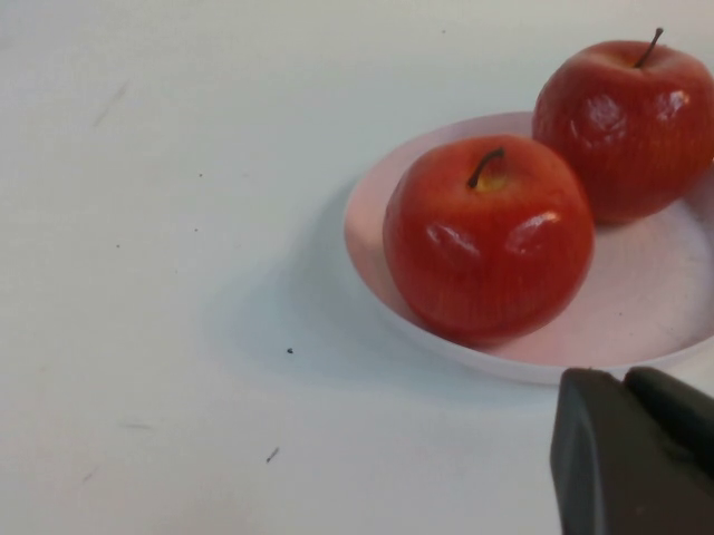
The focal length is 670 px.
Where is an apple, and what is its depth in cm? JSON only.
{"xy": [489, 227], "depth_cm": 22.6}
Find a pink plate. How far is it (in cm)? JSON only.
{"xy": [640, 311], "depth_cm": 28.5}
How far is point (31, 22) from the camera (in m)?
0.635
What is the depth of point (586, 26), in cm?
49.3
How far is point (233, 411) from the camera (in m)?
0.274
